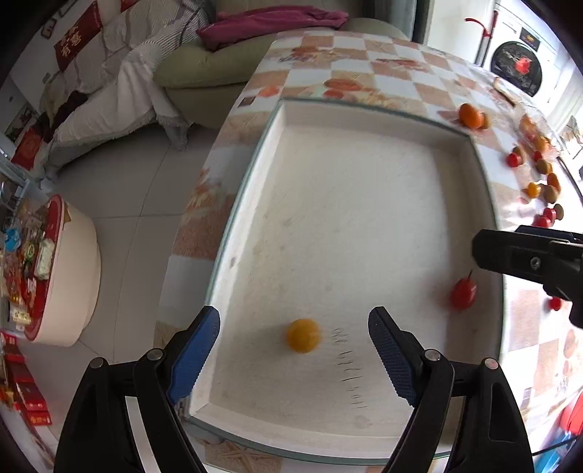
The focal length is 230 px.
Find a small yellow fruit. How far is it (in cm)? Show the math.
Pixel: (303, 335)
Endpoints: (285, 336), (321, 336)
Size in the image = 321 - 285 = 36 px
Real size ≈ 2.2 cm
Distance from the camera = focal length × real size / size in the image = 230 × 2.2 / 36 = 14.1 cm
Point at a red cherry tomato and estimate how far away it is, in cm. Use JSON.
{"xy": [462, 293], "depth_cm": 13.0}
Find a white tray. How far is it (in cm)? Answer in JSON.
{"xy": [251, 182], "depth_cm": 16.5}
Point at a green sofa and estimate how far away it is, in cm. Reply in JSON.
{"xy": [204, 69], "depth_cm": 56.2}
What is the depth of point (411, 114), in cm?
17.5
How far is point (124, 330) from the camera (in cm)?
73.6
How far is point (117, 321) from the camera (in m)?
0.75
